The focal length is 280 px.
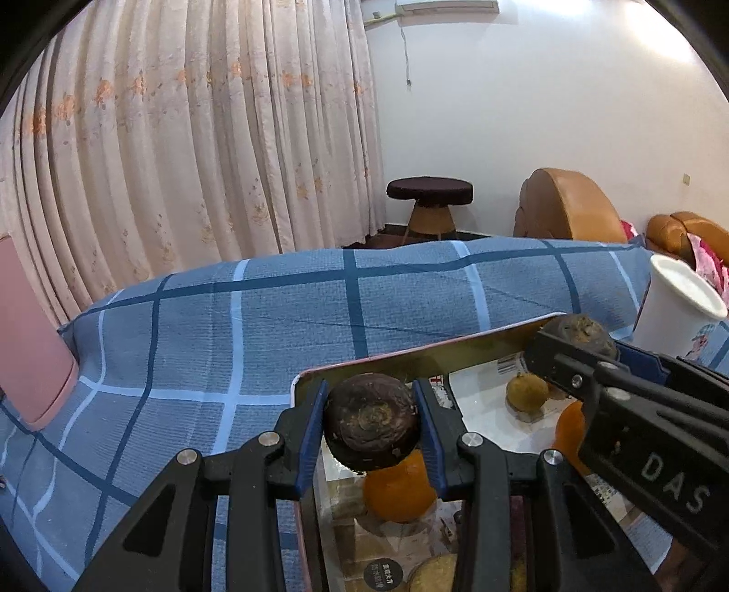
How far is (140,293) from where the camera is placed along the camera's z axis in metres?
0.242

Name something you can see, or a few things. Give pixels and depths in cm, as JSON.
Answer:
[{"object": "blue checked cloth", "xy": [255, 337], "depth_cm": 22.2}, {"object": "orange", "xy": [399, 494], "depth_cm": 10.8}, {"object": "metal tray", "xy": [410, 360], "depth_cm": 16.6}, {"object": "small yellow-brown fruit", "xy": [527, 393], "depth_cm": 15.4}]

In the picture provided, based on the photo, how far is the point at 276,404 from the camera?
19.0cm

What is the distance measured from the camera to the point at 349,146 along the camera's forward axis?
1.737 meters

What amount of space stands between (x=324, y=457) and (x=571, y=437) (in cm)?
14.5

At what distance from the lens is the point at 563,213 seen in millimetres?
846

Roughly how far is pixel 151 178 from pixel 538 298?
1150 millimetres

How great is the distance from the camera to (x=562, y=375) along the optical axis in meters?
0.085

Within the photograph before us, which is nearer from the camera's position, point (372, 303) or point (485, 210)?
point (372, 303)

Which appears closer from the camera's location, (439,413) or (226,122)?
(439,413)

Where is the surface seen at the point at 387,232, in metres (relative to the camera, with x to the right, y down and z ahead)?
(0.182, -0.731, 2.459)

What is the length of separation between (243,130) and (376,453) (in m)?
1.304

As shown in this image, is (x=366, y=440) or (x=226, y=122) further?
(x=226, y=122)

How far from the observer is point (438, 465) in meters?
0.070

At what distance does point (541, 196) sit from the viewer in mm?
1129

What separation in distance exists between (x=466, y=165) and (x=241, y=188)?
1.774m

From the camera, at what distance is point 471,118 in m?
1.705

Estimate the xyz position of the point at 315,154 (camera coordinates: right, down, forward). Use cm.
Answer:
(-31.5, -96.9, 149.0)
